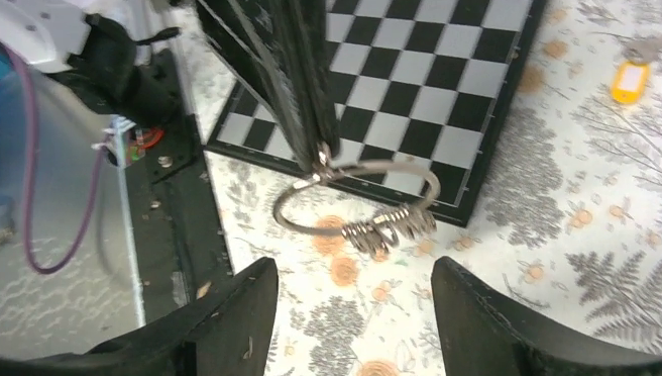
extra depth of the chessboard near (428, 67) over the yellow-headed key near (629, 78)	66mm.
camera range to the flowered cloth near (631, 267)	317mm.
farther target (pixel (119, 206), pixel (511, 201))	Pixel (119, 206).
direct distance the flowered cloth near (631, 267)–the chessboard near (428, 67)	251mm.
camera depth of pixel (375, 298)	393mm.
pixel (134, 131) distance from viewpoint	610mm.
the yellow-headed key near (629, 78) → pixel (578, 34) length	64mm.
